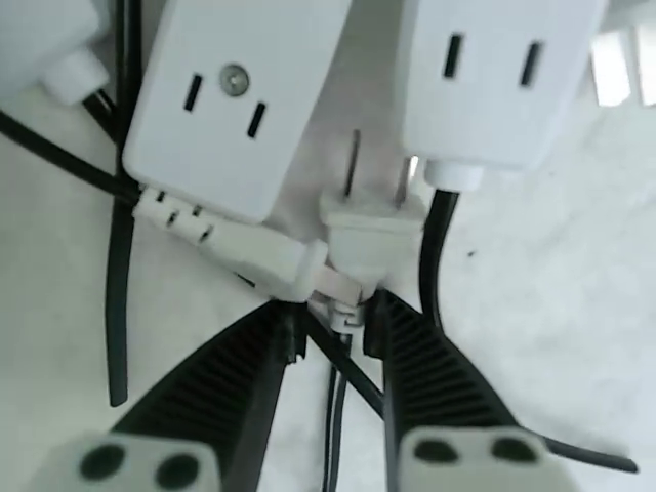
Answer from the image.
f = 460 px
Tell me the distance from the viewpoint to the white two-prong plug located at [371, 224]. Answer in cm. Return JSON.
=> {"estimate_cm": 11.3}
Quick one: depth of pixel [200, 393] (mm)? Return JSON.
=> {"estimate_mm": 92}
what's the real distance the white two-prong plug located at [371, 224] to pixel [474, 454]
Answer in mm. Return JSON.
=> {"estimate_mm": 56}
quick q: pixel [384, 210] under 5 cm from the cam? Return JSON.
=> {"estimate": false}
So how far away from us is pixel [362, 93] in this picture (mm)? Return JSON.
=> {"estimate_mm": 102}
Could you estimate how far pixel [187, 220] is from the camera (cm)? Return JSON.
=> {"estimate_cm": 10.1}
